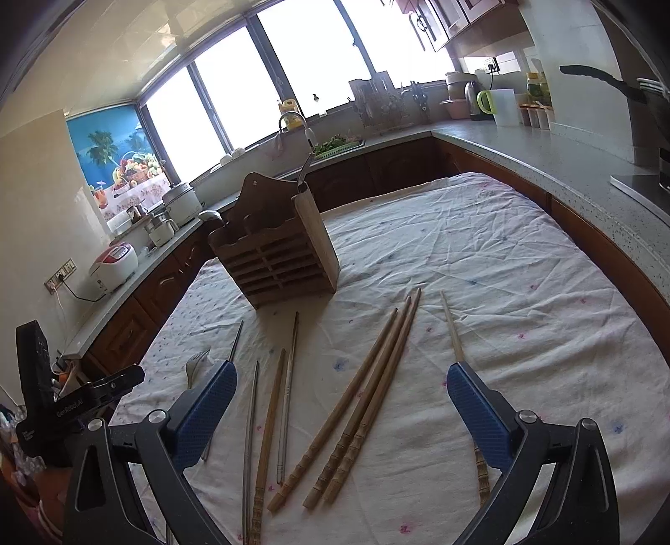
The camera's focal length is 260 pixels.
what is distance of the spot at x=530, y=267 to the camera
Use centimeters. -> 24.0
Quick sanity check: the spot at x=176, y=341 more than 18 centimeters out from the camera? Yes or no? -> yes
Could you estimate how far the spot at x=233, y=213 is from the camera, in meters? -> 0.362
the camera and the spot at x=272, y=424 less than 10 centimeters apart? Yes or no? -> no
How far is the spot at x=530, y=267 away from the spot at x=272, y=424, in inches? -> 12.8
